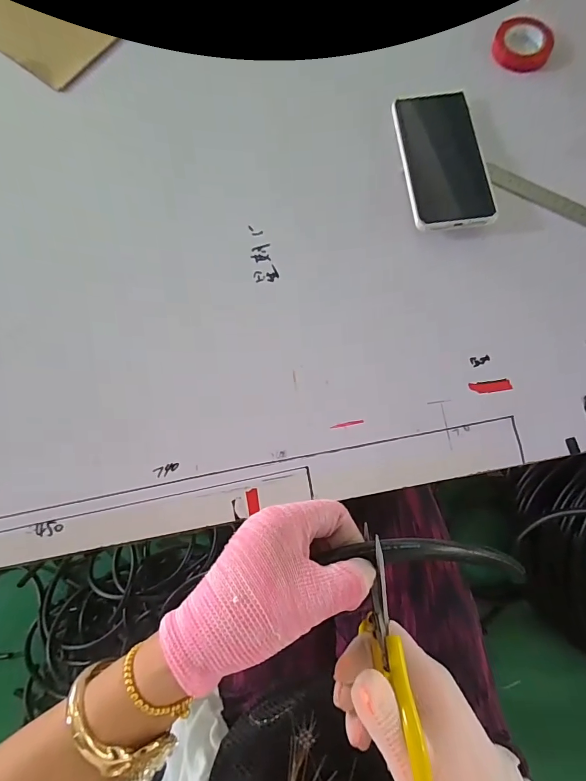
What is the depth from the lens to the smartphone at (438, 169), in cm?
39.5
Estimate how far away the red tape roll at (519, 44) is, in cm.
43.5
